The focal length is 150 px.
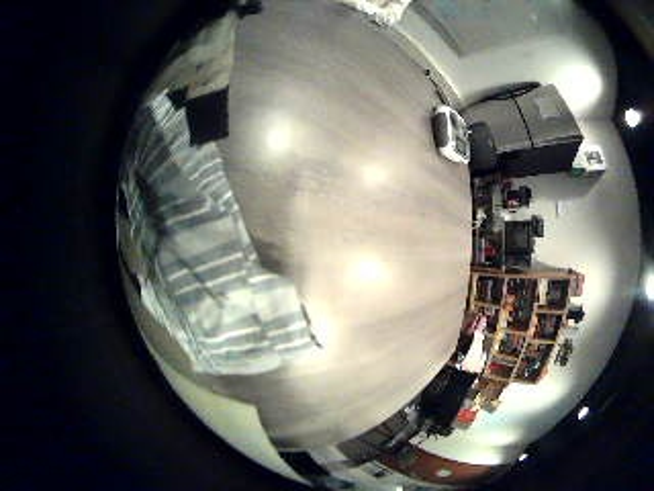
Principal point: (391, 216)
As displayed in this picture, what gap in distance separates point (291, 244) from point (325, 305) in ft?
0.282

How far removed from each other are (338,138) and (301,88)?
92mm

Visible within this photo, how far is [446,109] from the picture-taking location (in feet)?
1.143

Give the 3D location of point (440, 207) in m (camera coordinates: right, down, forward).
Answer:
(0.119, -0.021, 0.372)

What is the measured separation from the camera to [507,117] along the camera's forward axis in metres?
1.358

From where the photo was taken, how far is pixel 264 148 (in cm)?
12.5

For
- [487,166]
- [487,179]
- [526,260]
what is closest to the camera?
[487,166]

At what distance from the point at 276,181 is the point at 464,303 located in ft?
2.052

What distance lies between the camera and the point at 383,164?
245 millimetres

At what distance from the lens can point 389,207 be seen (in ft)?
0.814

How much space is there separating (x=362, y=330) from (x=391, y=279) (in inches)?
3.61

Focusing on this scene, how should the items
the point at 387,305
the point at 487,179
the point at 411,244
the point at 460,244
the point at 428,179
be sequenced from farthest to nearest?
the point at 487,179 → the point at 460,244 → the point at 428,179 → the point at 411,244 → the point at 387,305

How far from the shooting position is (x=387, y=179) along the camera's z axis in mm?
250

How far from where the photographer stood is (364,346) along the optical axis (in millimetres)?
190

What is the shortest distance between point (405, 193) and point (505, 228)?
1.855m

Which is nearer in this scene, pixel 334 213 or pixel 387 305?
pixel 334 213

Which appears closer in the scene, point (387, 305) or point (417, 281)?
point (387, 305)

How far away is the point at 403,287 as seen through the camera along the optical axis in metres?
0.259

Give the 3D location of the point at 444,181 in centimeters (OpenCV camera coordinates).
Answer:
(14.1, -9.6, 40.0)

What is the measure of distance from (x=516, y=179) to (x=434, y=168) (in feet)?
6.838

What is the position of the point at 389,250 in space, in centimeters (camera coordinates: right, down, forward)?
(-0.5, 5.5, 24.1)

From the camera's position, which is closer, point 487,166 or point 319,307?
point 319,307

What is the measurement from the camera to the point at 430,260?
323 millimetres
